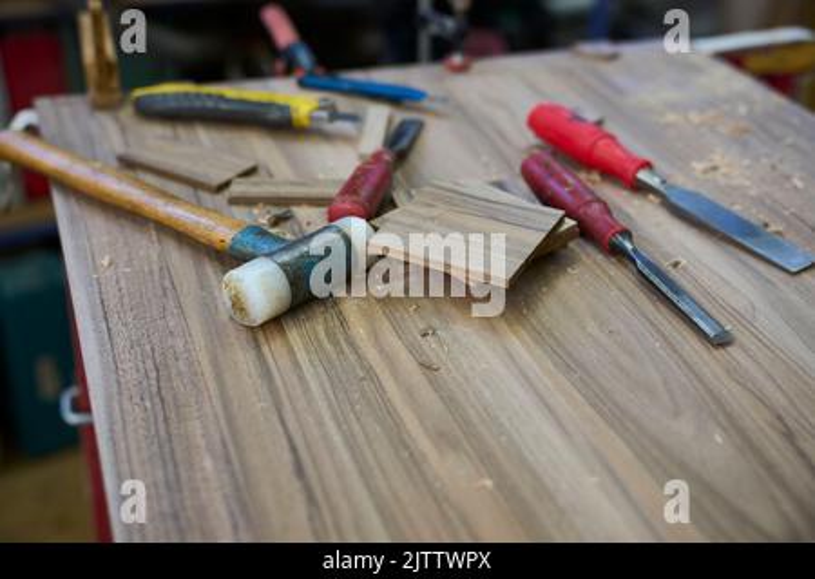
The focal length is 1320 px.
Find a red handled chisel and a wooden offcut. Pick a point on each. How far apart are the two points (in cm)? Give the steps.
Red handled chisel: at (611, 236), depth ≈ 88.4 cm
Wooden offcut: at (468, 221), depth ≈ 86.4 cm
Gap across the image ≈ 9.7 cm
Depth gap = 88.4 − 86.4 = 2.0 cm
Distance = √(gap across the image² + depth gap²) = √(9.7² + 2.0²) = 9.9 cm
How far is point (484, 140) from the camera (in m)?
1.039
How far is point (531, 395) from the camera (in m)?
0.779
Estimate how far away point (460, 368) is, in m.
0.798
